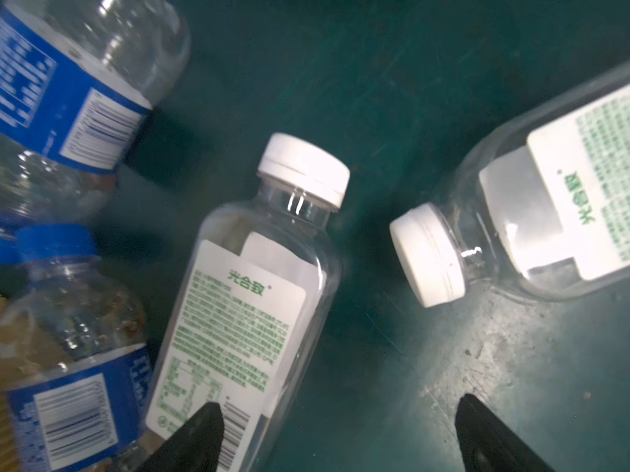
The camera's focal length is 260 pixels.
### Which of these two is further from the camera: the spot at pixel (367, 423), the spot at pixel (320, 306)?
The spot at pixel (367, 423)

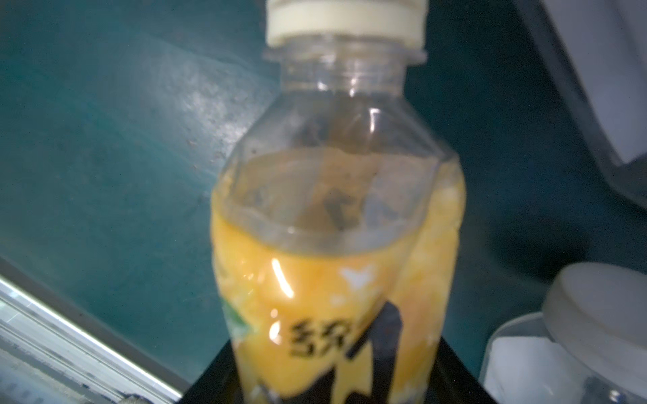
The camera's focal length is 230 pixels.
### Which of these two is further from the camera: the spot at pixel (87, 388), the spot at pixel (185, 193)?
The spot at pixel (87, 388)

